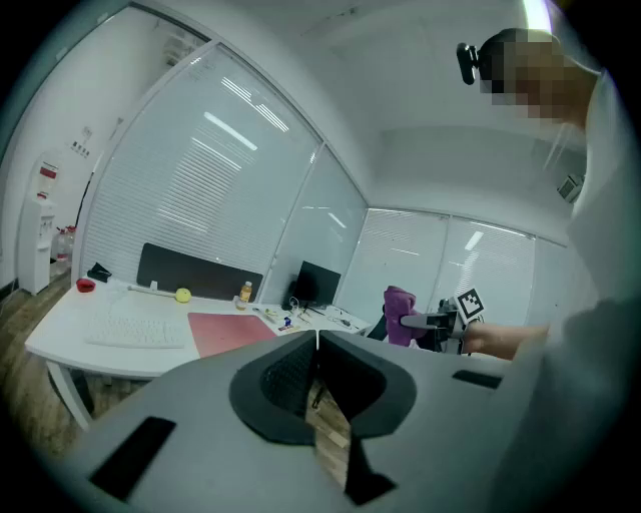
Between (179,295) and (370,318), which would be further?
(370,318)

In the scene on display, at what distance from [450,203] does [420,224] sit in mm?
505

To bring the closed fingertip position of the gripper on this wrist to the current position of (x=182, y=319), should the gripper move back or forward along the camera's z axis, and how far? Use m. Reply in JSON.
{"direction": "forward", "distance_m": 0.414}

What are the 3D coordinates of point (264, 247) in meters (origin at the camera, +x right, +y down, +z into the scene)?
(-0.390, -0.072, 1.098)

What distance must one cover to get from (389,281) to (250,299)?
1562mm

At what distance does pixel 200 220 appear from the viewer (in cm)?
73.3

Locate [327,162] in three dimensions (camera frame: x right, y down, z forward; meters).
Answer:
(0.100, -0.954, 1.374)

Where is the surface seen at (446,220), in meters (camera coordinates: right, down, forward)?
(1.610, -0.459, 1.526)

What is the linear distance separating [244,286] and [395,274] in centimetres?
166.0

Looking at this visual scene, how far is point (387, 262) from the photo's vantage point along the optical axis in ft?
6.071

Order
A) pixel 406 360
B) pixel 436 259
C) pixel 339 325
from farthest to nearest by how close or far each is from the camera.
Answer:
pixel 436 259, pixel 339 325, pixel 406 360

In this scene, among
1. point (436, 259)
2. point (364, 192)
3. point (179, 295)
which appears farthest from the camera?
point (364, 192)

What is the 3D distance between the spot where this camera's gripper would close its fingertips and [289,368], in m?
0.045

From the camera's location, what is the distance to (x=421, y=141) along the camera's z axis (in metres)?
1.908

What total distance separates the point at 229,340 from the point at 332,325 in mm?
906

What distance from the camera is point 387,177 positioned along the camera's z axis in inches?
83.84

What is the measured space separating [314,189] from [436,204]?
159.7 centimetres

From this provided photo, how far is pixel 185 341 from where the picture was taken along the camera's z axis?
1.376 feet

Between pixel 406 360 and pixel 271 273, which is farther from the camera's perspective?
pixel 271 273

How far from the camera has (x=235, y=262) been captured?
3.117 feet

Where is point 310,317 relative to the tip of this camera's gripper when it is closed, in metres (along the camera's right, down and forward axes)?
(-0.062, 0.474, 1.177)

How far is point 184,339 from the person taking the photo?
0.425 meters

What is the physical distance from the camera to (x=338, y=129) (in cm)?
139.0

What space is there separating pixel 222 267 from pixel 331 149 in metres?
1.439

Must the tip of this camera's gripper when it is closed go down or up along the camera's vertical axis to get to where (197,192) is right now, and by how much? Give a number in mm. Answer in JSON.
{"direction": "up", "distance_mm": 416}

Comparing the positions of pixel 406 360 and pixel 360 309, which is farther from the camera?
pixel 360 309

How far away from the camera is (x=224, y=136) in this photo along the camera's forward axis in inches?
26.83
